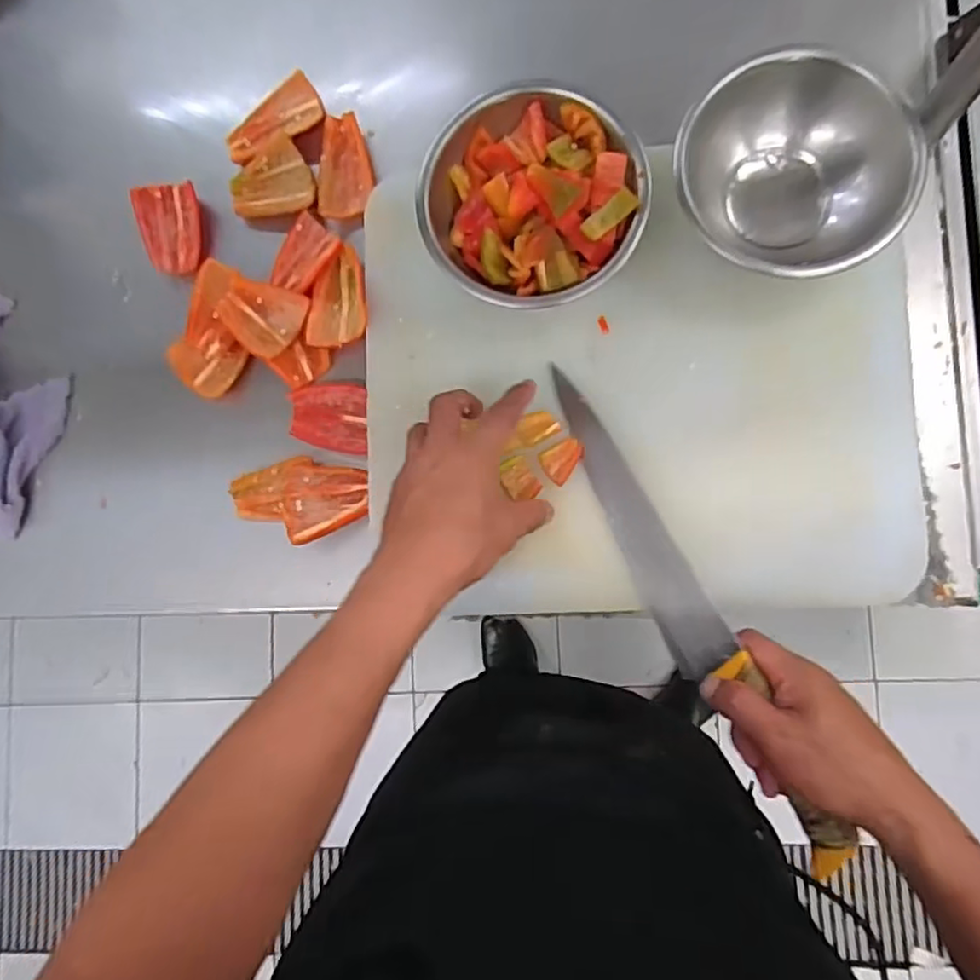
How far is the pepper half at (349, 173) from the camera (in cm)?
53.9
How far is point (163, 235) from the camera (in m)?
0.55
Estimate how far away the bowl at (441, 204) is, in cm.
47.2
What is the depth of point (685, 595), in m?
0.43
